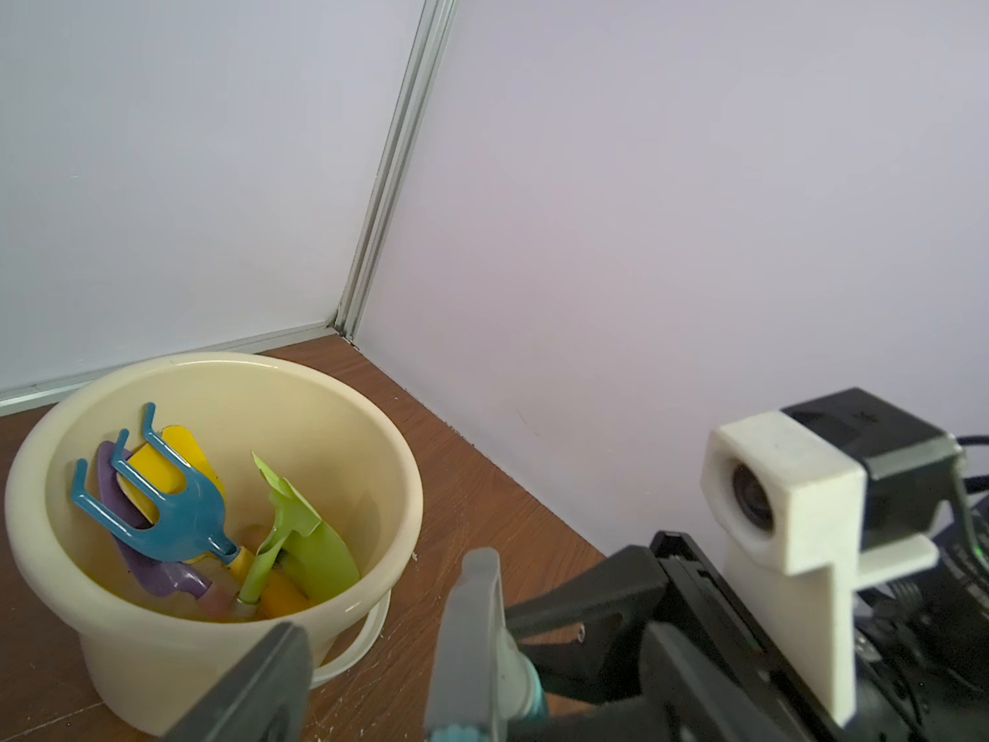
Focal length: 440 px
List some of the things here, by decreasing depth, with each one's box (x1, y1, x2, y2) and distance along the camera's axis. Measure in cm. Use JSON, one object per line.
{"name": "yellow plastic toy", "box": [259, 569, 312, 619], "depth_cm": 31.6}
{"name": "green toy shovel", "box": [238, 452, 360, 605], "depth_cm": 30.6}
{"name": "blue toy rake", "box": [71, 403, 241, 565], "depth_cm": 30.0}
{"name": "yellow plastic toy", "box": [118, 426, 254, 582], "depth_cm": 29.9}
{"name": "purple toy shovel", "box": [96, 441, 234, 619], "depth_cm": 28.6}
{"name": "cream plastic bucket", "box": [5, 353, 423, 735], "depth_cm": 25.8}

